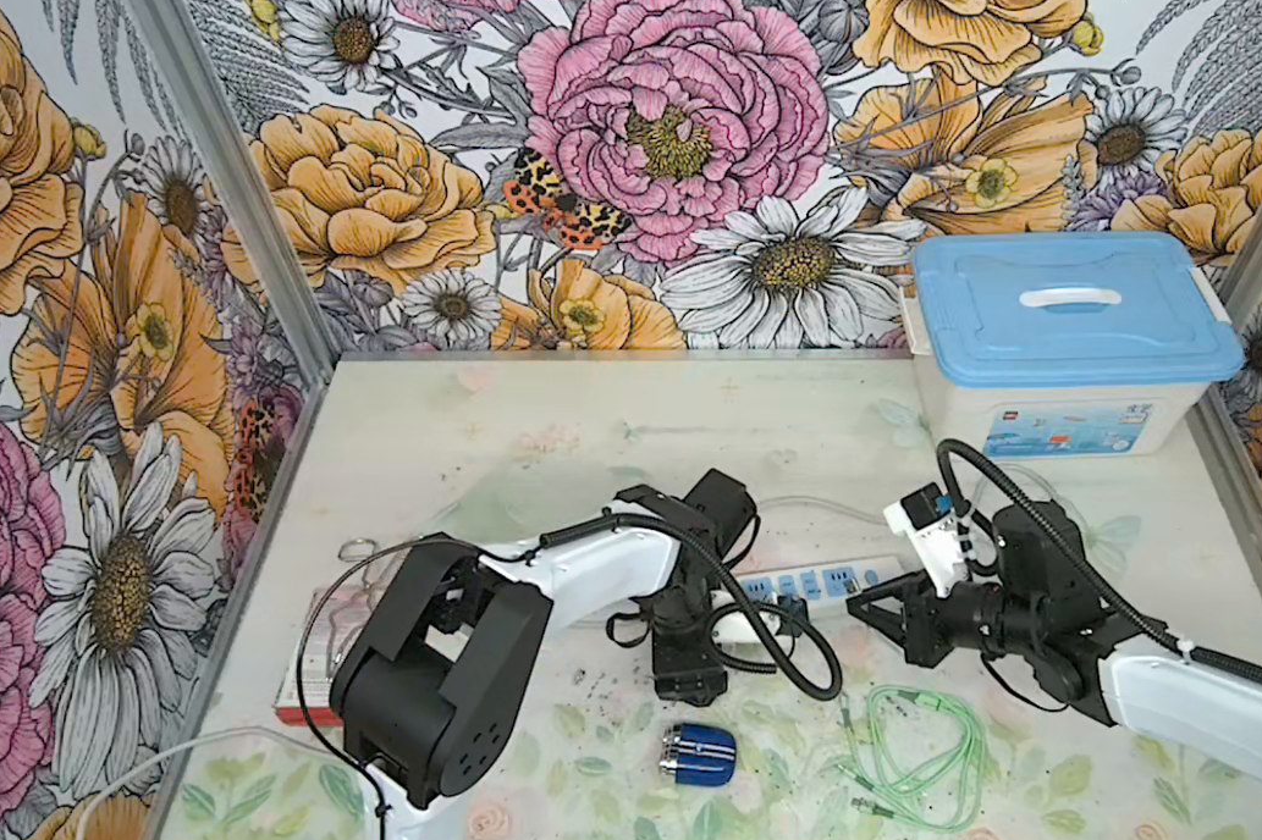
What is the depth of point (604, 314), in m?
1.242
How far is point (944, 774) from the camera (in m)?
0.884
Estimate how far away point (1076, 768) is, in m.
0.890
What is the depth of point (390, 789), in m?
0.548
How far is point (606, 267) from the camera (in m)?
1.180
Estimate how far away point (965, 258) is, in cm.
110.6
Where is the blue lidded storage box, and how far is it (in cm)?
(1024, 344), 101.6 cm
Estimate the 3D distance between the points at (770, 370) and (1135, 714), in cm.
71.2
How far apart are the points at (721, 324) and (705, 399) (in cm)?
12.5
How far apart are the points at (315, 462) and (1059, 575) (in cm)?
87.2
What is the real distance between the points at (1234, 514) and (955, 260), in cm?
44.8
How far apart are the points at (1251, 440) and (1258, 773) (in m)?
0.771
